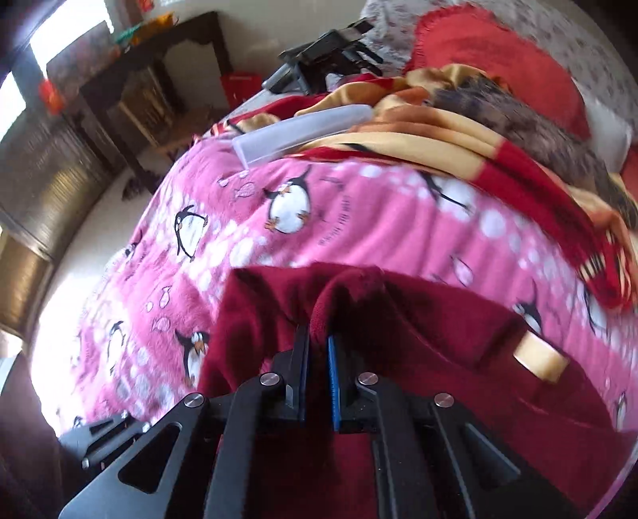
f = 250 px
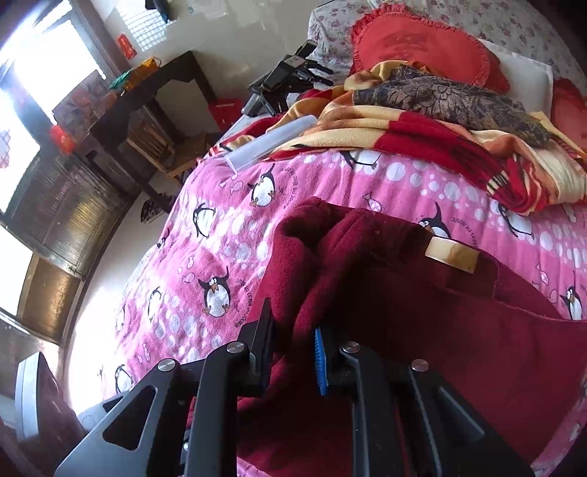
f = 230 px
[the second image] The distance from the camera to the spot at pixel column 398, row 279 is 14.4 cm.
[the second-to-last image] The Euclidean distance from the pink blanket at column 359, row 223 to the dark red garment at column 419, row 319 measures 7.1 cm.
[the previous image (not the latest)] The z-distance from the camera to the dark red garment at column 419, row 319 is 12.3 cm.
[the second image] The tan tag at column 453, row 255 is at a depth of 14.2 cm.
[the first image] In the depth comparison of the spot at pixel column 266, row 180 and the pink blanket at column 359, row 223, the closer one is the pink blanket at column 359, row 223.
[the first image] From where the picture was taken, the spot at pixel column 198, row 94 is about 128.3 cm away.
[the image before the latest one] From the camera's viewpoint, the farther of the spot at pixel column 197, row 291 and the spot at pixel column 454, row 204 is the spot at pixel column 197, row 291.
